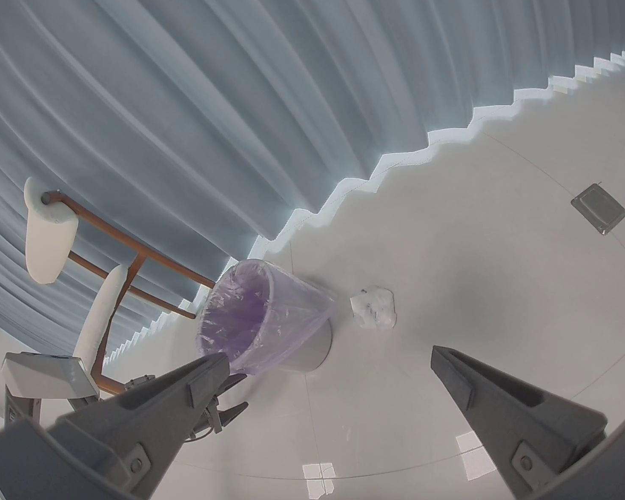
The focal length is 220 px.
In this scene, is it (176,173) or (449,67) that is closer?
(449,67)

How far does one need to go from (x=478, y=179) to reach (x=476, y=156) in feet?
0.341

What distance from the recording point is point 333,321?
0.549 meters

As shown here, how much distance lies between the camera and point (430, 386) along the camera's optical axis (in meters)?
0.337

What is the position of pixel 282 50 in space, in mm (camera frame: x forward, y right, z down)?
(429, -85, -490)

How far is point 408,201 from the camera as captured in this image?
60.7 cm

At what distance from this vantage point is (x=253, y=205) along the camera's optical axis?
76.1 centimetres

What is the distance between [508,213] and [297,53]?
0.641m

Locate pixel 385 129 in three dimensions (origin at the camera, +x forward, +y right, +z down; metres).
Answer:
(0.652, 0.239, -0.401)

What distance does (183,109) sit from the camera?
20.59 inches

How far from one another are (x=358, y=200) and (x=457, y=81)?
50.7 cm

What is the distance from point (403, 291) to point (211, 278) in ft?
2.702

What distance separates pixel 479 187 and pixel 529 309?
0.345 metres

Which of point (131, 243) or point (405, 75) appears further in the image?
point (131, 243)

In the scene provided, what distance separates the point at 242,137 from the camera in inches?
23.43

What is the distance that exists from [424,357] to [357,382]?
0.152 metres

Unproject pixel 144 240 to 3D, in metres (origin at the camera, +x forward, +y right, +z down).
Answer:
(0.744, -0.653, -0.034)

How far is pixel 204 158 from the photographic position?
24.12 inches

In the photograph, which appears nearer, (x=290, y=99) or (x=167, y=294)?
(x=290, y=99)

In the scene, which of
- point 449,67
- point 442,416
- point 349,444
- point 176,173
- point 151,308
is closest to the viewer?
point 442,416

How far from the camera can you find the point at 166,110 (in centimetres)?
49.5

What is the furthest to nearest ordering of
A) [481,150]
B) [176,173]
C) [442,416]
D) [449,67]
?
1. [176,173]
2. [481,150]
3. [449,67]
4. [442,416]

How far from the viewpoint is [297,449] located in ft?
1.325
